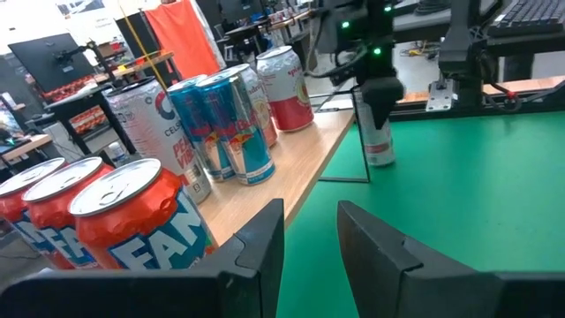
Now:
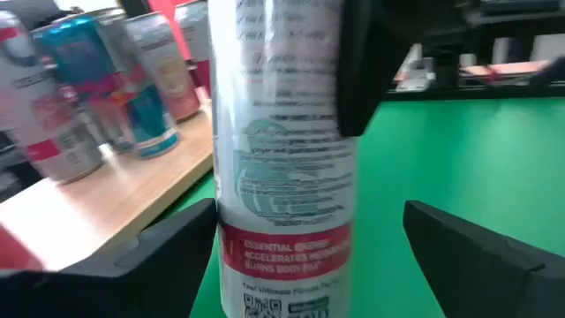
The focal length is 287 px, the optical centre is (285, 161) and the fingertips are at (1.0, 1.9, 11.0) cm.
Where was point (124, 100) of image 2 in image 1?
[242, 140]
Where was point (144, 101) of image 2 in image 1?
[256, 139]
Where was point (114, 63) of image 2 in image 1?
[236, 111]
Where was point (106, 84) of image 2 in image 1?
[230, 128]
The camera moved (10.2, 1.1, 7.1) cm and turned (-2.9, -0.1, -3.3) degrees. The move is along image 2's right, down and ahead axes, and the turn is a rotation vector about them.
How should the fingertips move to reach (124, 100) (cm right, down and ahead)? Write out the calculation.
In image 1: (242, 140)
Lens distortion: small
Corrected for the turn = (242, 140) rotated by (2.9, 0.1, 3.3) degrees = (244, 123)
Shift in x = 244 - 124 = 120 px
Pixels from centre = 244 - 285 = -41 px
Depth = (focal length * move right - pixels from centre * move ahead) / shift = (287 * 10.2 - (-41) * 7.1) / 120 = (2927.4 - (-291.1)) / 120 = 3218.5 / 120 = 26.8 cm
Right of the camera: about -15.2 cm
Down from the camera: about -5.8 cm
From the fingertips = (right, down, depth) - fingertips = (-15.2, -5.8, 26.8) - (1.0, 1.9, 11.0) = (-16.2, -7.7, 15.8) cm
Between the fingers? no
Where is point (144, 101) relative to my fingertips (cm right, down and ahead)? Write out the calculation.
In image 1: (256, 139)
Lens distortion: small
Corrected for the turn = (256, 139) rotated by (2.9, 0.1, 3.3) degrees = (258, 123)
Shift in x = 258 - 144 = 114 px
Pixels from centre = 258 - 285 = -27 px
Depth = (focal length * move right - pixels from centre * move ahead) / shift = (287 * 10.2 - (-27) * 7.1) / 114 = (2927.4 - (-191.7)) / 114 = 3119.1 / 114 = 27.4 cm
Right of the camera = (x - centre x) * depth / focal length = (144 - 285) * 27.4 / 287 = -13.5 cm
Down from the camera = (y - centre y) * depth / focal length = (101 - 161) * 27.4 / 287 = -5.7 cm
From the fingertips = (right, down, depth) - fingertips = (-13.5, -5.7, 27.4) - (1.0, 1.9, 11.0) = (-14.5, -7.6, 16.4) cm
Between the fingers? no
